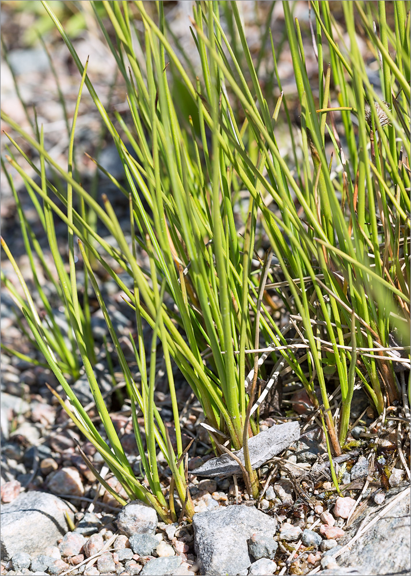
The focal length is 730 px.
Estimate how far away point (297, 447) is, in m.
0.321
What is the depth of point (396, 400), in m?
0.315
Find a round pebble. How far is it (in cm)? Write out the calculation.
Pixel: (66, 482)
Endpoints: (48, 478), (83, 486)
Size in the image = sqrt((83 - 48)^2 + (486 - 478)^2) = 36 px
True size: about 1.8 cm
Depth = focal length * true size / size in the image = 730 * 1.8 / 36 = 36.5 cm
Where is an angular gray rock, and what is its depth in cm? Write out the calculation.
Pixel: (255, 449)
Endpoints: (193, 473), (299, 428)
Size in the image = sqrt((299 - 193)^2 + (473 - 428)^2) = 115 px
True size: about 4.9 cm
Depth = focal length * true size / size in the image = 730 * 4.9 / 115 = 31.1 cm
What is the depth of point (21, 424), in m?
0.414
